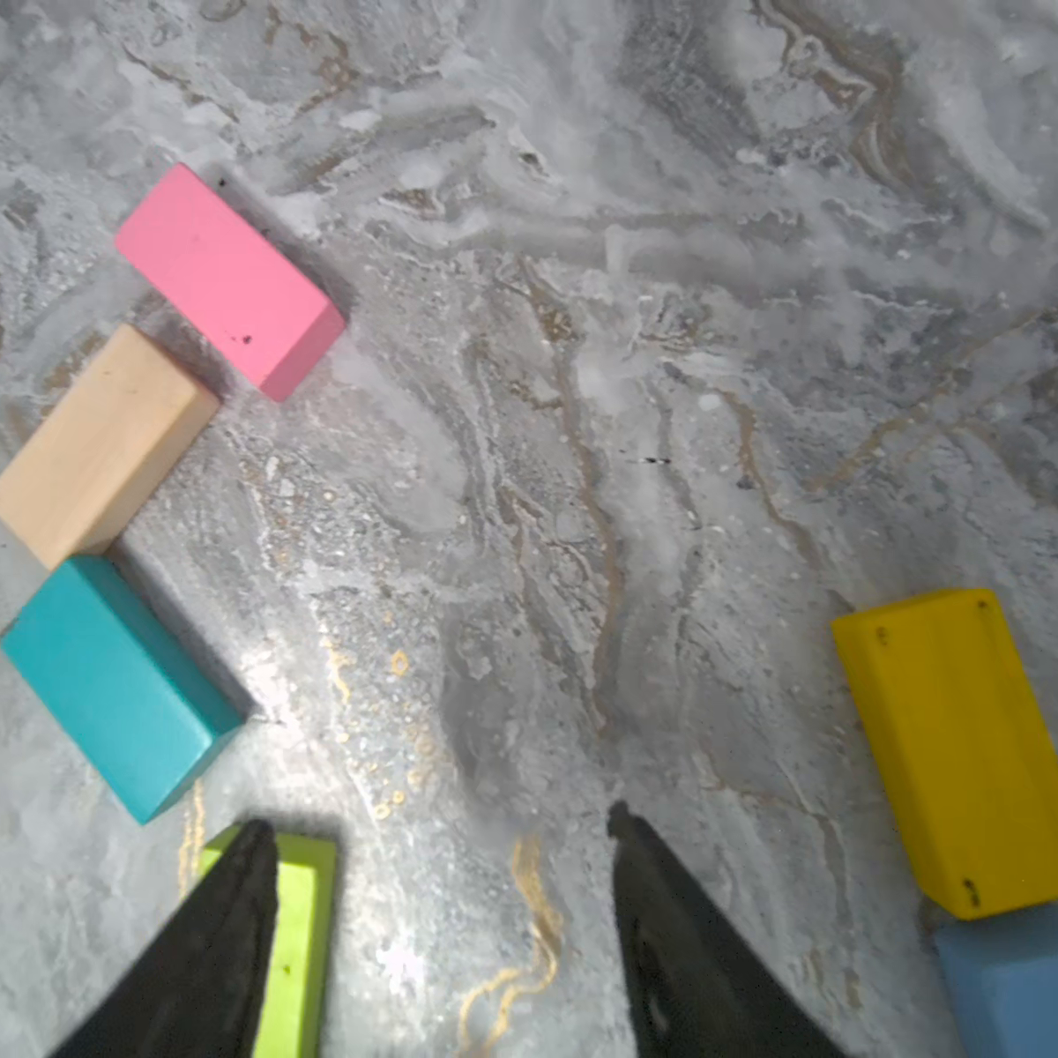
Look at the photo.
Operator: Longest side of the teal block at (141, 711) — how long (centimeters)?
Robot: 6.0
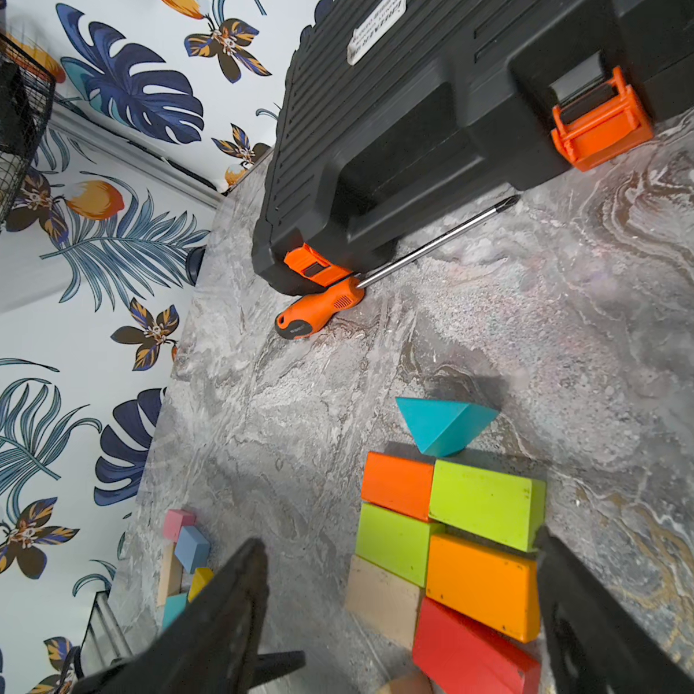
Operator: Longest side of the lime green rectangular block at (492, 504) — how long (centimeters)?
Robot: 6.1
